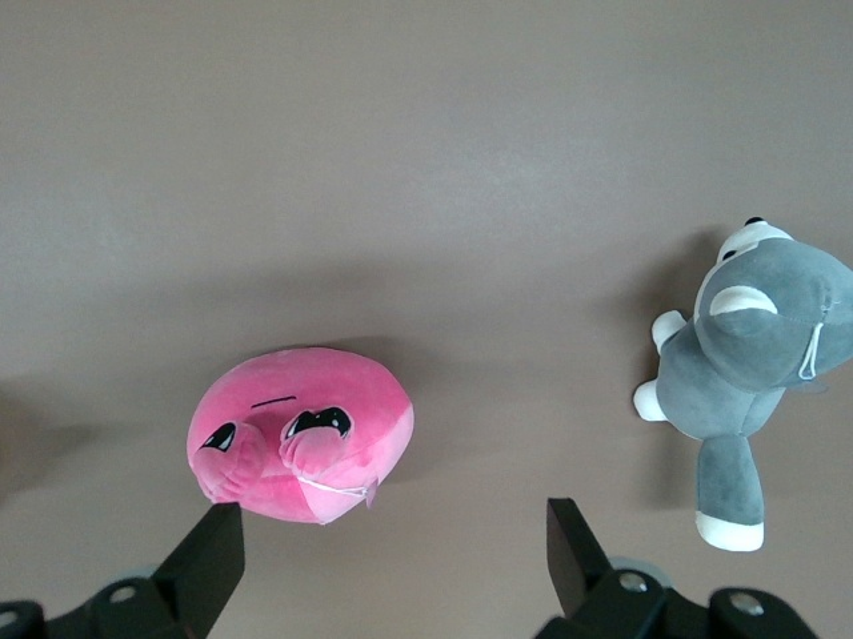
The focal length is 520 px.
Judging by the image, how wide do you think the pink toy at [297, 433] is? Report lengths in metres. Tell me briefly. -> Roughly 0.168 metres.
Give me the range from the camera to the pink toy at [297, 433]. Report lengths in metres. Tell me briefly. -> Around 0.334 metres.
